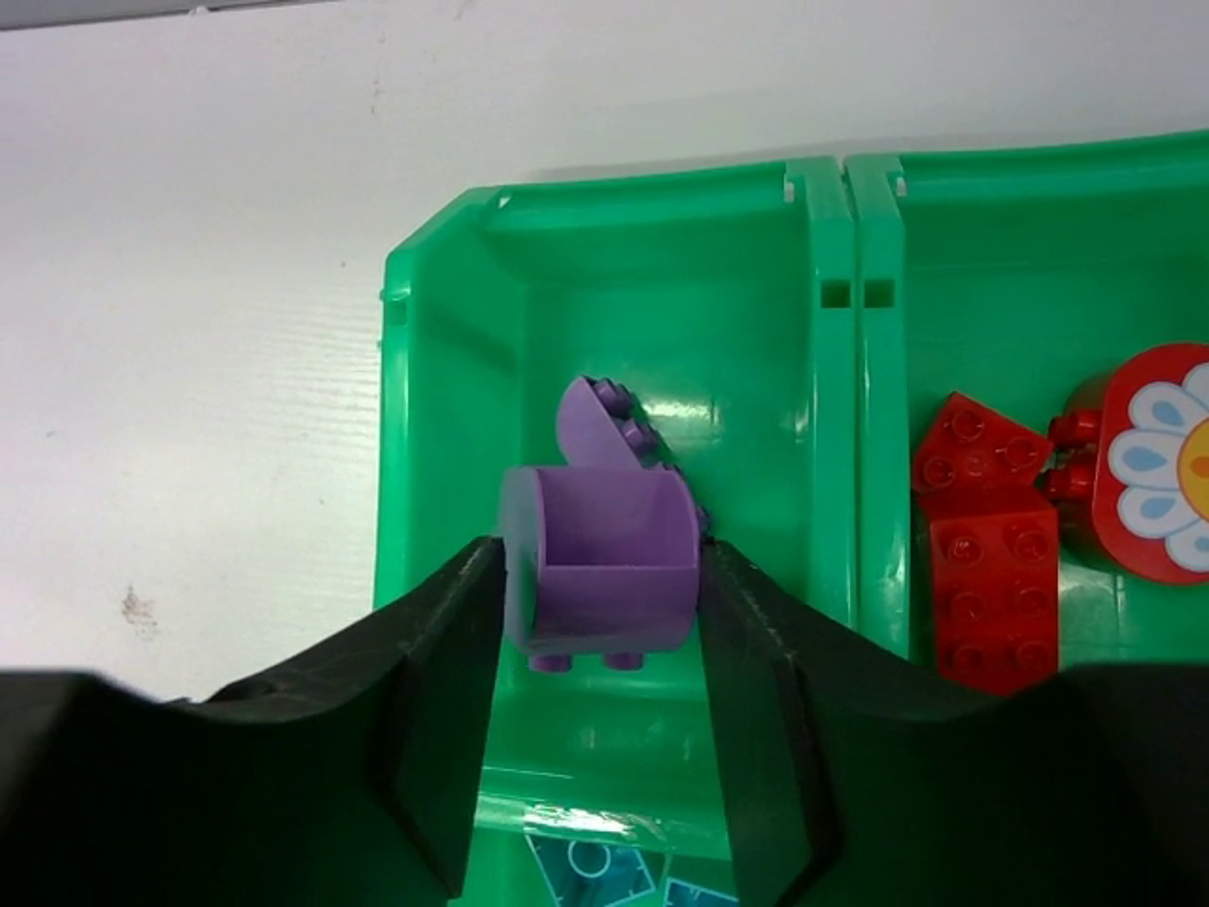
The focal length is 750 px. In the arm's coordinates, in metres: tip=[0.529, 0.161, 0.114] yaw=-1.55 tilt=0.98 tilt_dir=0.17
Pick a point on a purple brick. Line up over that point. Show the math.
Purple brick: pixel (601, 562)
Going straight down, the gripper lands at: (598, 554)
Gap right in the picture ≈ 0.001 m
Gap up in the picture ≈ -0.002 m
Picture right, in the arm's axes = (cos(yaw), sin(yaw)) = (cos(-1.55), sin(-1.55)) = (0.021, -1.000)
Picture up, in the arm's axes = (-sin(yaw), cos(yaw)) = (1.000, 0.021)
Move = gap right * picture right + gap up * picture up = 0.001 * (0.021, -1.000) + (-0.002) * (1.000, 0.021) = (-0.002, -0.001) m
Goal = tip + move = (0.529, 0.161) + (-0.002, -0.001) = (0.527, 0.160) m
Length of the move = sqrt((-0.002)^2 + (-0.001)^2) = 0.002 m
Lined up before the move (within 0.02 m)? 0.002 < 0.02, so yes
